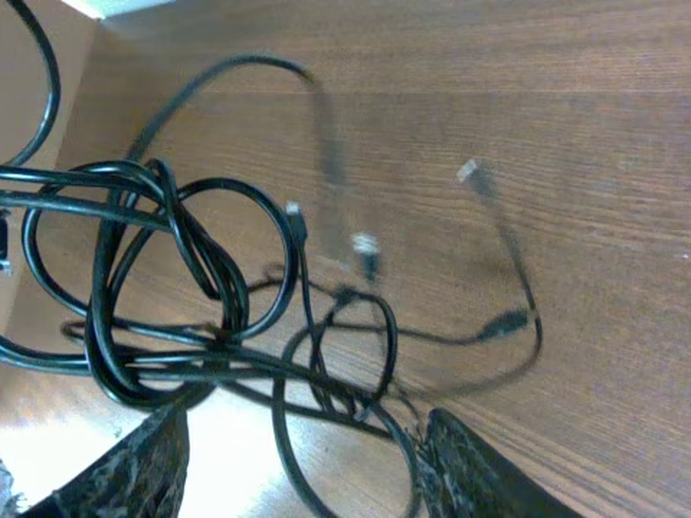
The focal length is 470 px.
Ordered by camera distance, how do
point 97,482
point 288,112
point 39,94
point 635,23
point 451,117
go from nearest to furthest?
point 97,482
point 635,23
point 451,117
point 288,112
point 39,94

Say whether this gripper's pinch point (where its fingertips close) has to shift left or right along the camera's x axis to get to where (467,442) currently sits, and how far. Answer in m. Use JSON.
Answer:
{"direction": "right", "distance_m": 0.027}

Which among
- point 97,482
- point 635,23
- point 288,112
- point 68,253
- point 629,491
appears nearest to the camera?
point 97,482

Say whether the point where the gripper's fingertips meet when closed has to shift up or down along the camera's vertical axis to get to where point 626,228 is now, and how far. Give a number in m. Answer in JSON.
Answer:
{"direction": "up", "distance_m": 0.055}

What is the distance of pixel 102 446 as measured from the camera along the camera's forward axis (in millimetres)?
593

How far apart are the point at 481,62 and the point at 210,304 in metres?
0.365

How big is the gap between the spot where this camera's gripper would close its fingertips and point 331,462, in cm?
33.7

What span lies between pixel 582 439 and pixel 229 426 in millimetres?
323

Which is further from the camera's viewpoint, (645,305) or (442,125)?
(442,125)

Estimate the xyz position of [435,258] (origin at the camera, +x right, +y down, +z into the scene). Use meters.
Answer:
(0.071, -0.001, 0.383)

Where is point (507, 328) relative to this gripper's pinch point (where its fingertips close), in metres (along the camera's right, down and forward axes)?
(0.122, 0.015, 0.249)

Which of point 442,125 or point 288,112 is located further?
point 288,112

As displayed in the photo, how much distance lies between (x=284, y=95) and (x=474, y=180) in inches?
9.98

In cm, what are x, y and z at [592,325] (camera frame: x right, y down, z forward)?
(15.9, 4.3, 31.5)

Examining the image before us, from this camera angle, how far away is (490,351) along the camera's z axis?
0.346 m

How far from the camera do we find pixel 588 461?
0.302m

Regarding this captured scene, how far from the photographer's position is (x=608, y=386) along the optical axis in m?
0.303

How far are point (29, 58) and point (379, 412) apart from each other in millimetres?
855

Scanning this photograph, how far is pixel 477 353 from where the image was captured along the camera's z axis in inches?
13.83

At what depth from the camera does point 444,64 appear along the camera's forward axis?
41.3 centimetres

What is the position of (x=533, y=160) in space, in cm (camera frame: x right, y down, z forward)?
(13.8, -7.3, 35.5)

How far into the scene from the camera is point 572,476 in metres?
0.305

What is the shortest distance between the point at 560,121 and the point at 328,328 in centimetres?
24.9

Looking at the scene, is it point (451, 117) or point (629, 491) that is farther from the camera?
point (451, 117)

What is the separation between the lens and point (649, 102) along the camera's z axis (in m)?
0.321

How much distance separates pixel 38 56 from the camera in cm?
79.0

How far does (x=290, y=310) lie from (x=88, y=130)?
0.591 m
